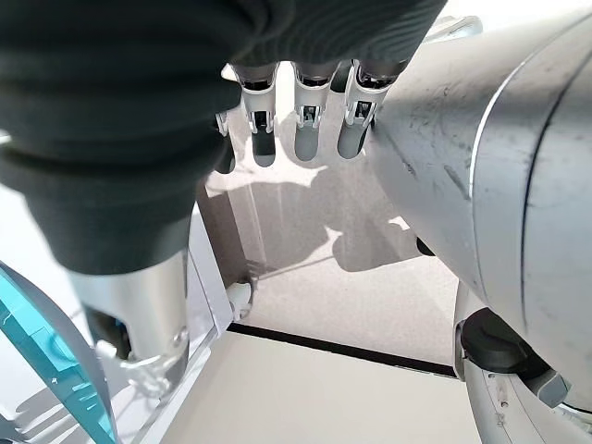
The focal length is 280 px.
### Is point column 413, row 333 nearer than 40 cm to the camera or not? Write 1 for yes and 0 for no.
0

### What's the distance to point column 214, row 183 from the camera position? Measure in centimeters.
About 81.4 cm

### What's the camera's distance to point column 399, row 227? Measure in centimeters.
About 71.2 cm

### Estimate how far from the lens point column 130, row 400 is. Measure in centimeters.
About 50.2 cm

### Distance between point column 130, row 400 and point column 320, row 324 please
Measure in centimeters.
About 56.6 cm

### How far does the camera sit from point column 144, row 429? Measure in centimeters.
About 53.9 cm

